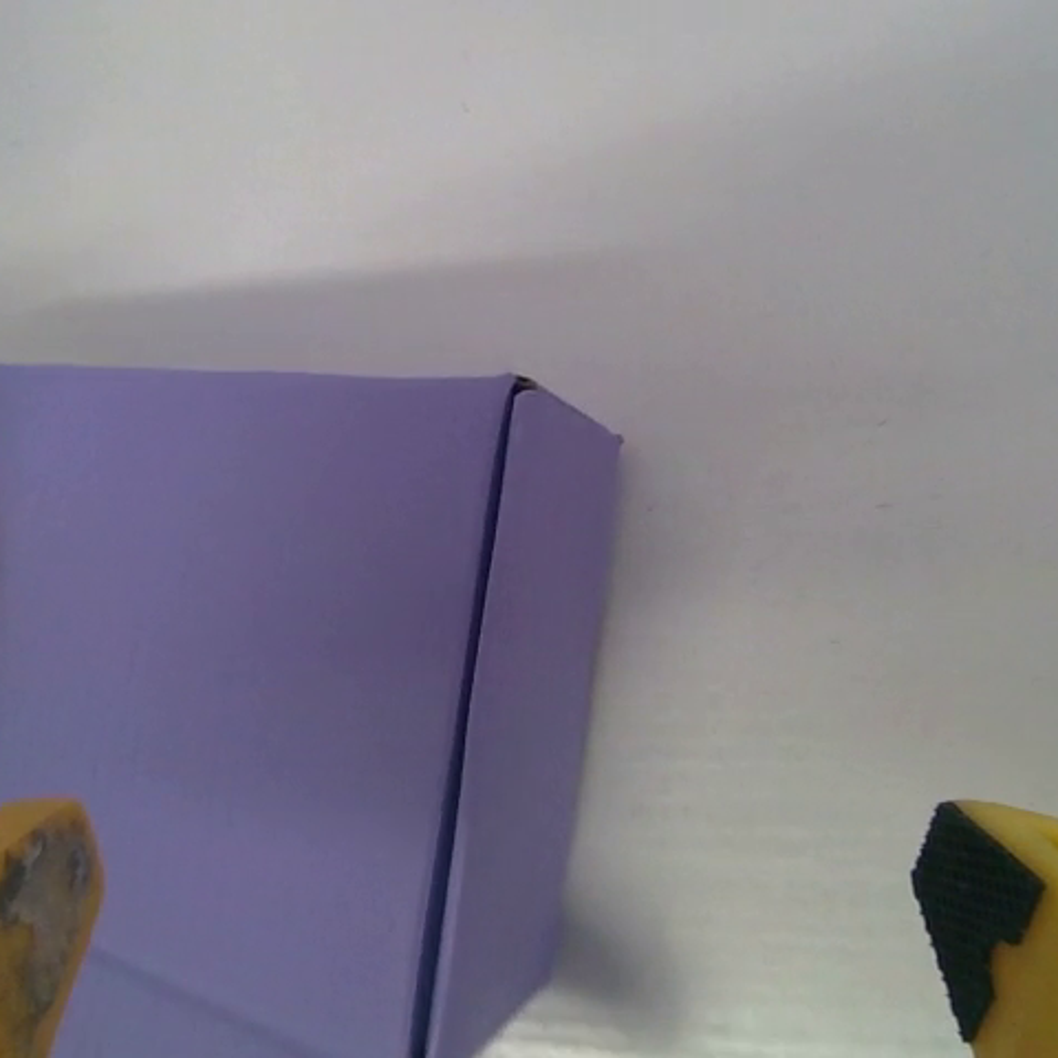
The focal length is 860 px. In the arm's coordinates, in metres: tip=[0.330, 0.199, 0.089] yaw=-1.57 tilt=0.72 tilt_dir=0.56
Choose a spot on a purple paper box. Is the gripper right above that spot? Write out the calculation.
Purple paper box: pixel (272, 618)
Going straight down, the gripper lands at: (672, 770)
Error right in the image ≈ -0.052 m
Error up in the image ≈ 0.027 m
Image right, in the arm's axes = (cos(yaw), sin(yaw)) = (cos(-1.57), sin(-1.57)) = (0.001, -1.000)
Image up, in the arm's axes = (-sin(yaw), cos(yaw)) = (1.000, 0.001)
Move = error right * image right + error up * image up = -0.052 * (0.001, -1.000) + 0.027 * (1.000, 0.001) = (0.027, 0.052) m
New position = tip + move = (0.330, 0.199) + (0.027, 0.052) = (0.357, 0.251) m
Distance to move = sqrt(0.027^2 + 0.052^2) = 0.059 m
Lined up (within 0.02 m)? 0.059 >= 0.02, so no
